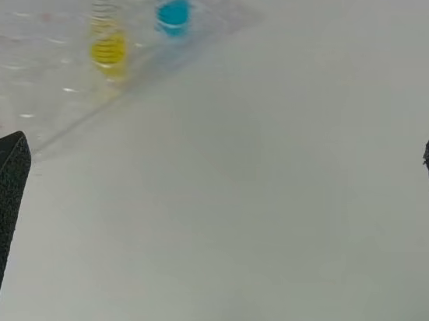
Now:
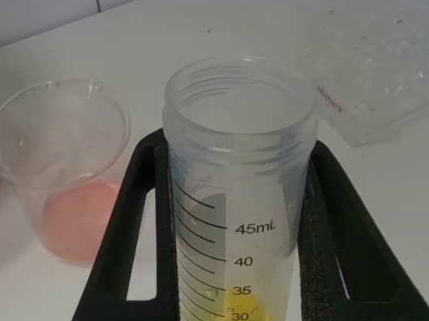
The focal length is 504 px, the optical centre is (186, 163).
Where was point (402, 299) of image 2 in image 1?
on the gripper
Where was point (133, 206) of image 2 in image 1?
on the gripper
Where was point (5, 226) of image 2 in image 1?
out of view
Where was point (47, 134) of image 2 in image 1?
out of view
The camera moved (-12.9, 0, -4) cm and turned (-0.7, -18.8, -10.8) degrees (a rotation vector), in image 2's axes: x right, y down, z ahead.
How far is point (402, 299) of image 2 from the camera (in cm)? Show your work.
Same point in image 1: it moves with the camera, so can't triangulate
Depth by eye: about 7.7 cm
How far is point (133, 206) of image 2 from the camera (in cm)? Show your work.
Same point in image 1: it moves with the camera, so can't triangulate
Depth by eye: about 10.5 cm
